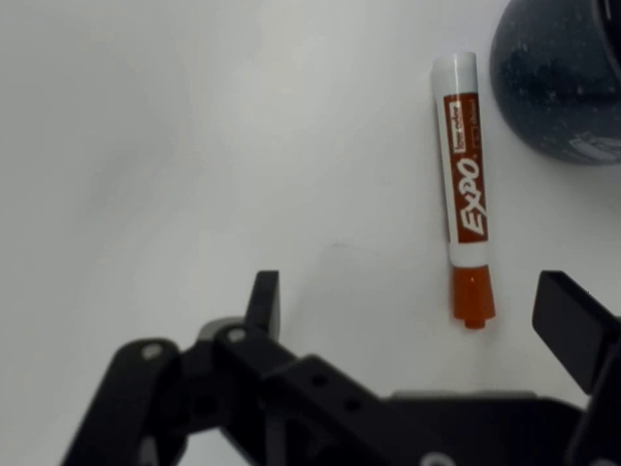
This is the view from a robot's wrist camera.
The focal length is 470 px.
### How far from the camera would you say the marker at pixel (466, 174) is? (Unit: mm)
Around 209 mm.

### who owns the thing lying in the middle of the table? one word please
unknown

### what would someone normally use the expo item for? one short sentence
it's normally used for writing on whiteboards.

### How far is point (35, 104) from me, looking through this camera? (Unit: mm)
Around 219 mm.

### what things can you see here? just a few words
an expo marker, a dark rounded cup-like object, and a black gripper

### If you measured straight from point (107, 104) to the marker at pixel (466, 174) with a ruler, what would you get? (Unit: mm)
Around 165 mm.

